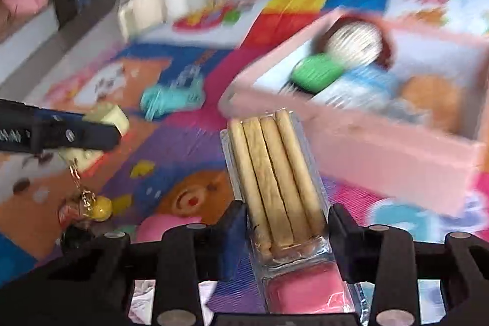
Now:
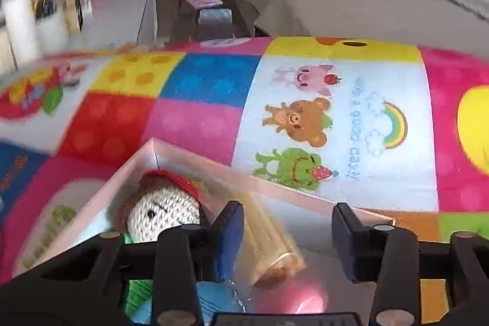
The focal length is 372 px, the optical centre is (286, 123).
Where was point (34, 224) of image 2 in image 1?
[231, 79]
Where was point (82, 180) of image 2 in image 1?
hidden
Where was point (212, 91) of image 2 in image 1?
[361, 7]
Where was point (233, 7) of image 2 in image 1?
hidden
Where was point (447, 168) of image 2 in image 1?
out of view
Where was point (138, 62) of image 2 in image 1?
out of view
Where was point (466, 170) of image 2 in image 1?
out of view
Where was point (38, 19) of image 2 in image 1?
out of view
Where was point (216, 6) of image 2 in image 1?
out of view
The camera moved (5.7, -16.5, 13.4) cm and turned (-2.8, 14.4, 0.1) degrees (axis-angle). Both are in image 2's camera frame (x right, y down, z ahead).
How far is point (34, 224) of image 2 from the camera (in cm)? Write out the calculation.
In image 1: (231, 79)
Lens distortion: too large to triangulate
Depth ~ 27.1 cm
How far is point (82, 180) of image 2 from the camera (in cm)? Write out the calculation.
In image 1: hidden, so can't triangulate
Depth ~ 31.8 cm
